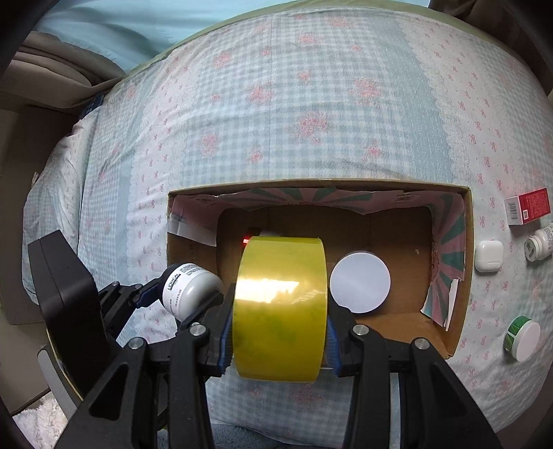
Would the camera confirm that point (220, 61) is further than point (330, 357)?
Yes

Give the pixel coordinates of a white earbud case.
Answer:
(488, 255)

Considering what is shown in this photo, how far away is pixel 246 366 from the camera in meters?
0.09

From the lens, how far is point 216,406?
1.041 feet

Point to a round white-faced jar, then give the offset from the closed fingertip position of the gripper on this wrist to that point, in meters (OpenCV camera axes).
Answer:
(359, 283), offset (0.088, 0.013, 0.083)

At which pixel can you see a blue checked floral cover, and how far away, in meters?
(276,103), 0.279 meters

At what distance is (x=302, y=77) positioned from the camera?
10.44 inches

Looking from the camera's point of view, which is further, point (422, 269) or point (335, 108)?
point (335, 108)

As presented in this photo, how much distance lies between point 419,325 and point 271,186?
22.8 cm

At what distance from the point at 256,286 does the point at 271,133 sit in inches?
10.05

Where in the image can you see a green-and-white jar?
(521, 337)

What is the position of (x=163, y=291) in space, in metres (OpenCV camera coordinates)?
(-0.100, 0.048, 0.163)

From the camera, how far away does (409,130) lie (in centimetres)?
22.0

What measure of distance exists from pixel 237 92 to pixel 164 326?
1.528 feet

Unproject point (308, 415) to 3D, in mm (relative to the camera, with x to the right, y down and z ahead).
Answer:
(55, 305, 261)

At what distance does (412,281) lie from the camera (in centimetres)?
22.7

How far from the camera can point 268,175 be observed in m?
0.29

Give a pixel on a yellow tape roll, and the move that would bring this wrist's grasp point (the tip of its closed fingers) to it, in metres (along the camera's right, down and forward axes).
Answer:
(280, 307), offset (0.000, -0.006, -0.040)

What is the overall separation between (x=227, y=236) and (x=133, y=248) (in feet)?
0.84

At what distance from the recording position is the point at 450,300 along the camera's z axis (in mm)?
148

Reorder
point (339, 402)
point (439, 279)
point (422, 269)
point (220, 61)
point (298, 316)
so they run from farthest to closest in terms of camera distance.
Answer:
point (220, 61) > point (339, 402) > point (422, 269) > point (439, 279) > point (298, 316)

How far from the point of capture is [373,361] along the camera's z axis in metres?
0.06

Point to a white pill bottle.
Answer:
(539, 243)
